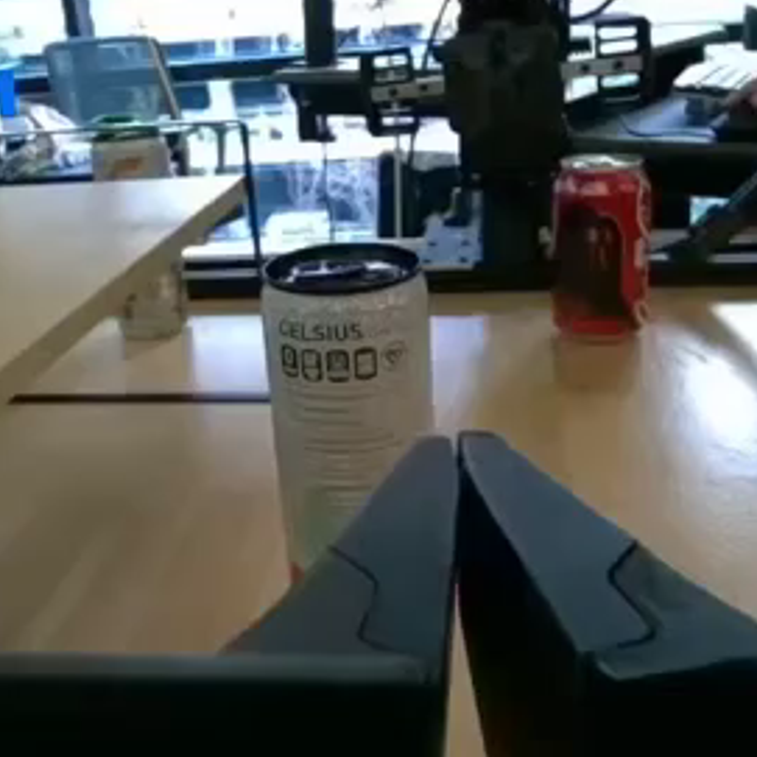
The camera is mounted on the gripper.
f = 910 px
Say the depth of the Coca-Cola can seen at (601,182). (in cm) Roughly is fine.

59

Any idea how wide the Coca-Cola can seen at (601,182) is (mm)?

61

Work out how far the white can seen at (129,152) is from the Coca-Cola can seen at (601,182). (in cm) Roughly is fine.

34

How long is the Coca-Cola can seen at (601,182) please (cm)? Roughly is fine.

12

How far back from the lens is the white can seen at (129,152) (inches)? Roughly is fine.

26

